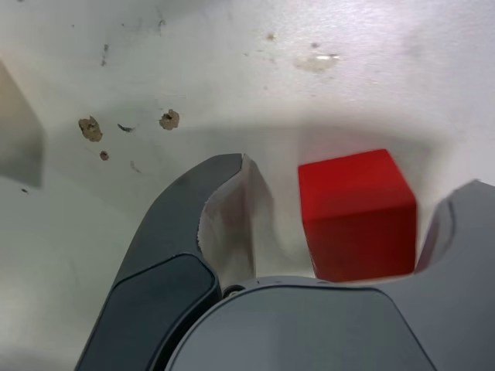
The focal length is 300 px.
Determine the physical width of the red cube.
1.5 in
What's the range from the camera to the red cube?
4.2 in
